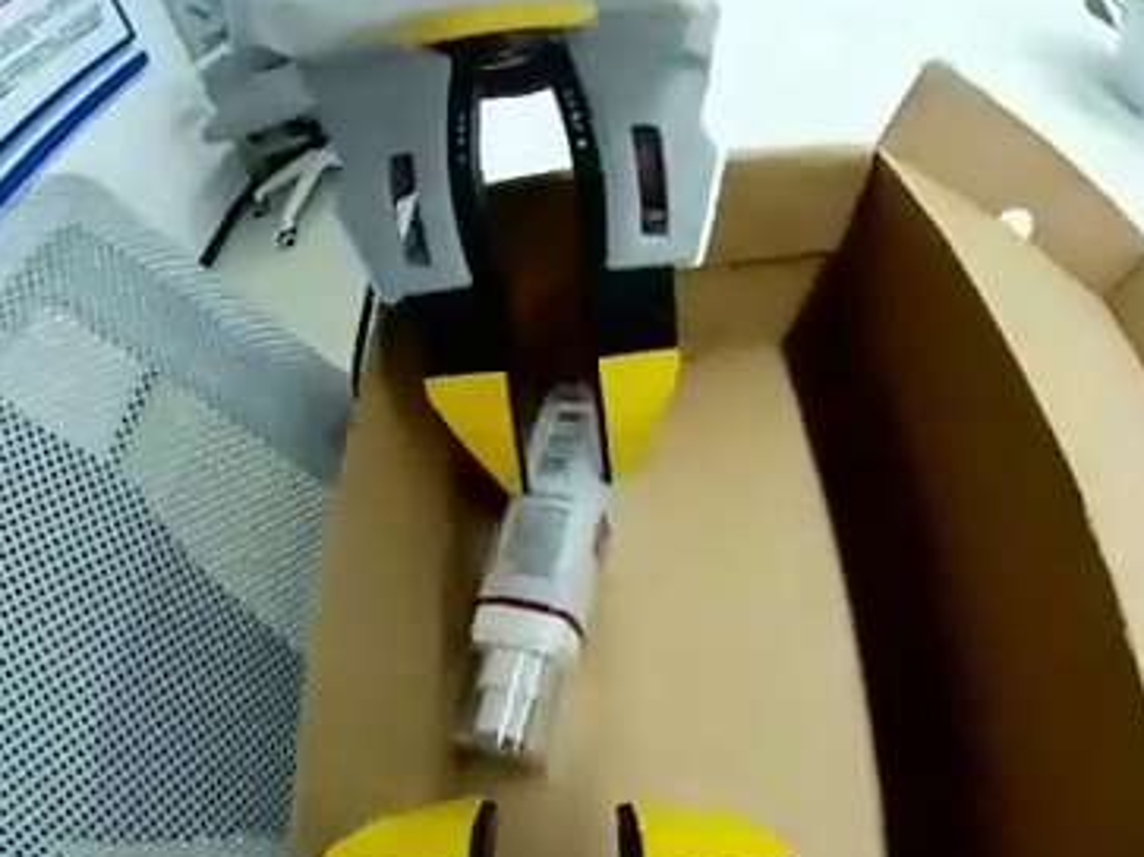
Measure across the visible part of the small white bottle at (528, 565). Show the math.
Real span: about 3.1 cm
Edges: (490, 555), (596, 584)
Span in pixels = sqrt((596 - 490)^2 + (584 - 555)^2) = 110 px
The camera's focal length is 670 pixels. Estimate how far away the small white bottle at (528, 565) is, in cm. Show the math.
Depth = focal length * real span / span in pixels = 670 * 3.1 / 110 = 18.9 cm
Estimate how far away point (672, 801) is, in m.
0.170
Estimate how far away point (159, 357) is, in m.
0.217
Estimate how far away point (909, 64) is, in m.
0.386
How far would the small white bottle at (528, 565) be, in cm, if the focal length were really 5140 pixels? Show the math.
Depth = focal length * real span / span in pixels = 5140 * 3.1 / 110 = 144.9 cm
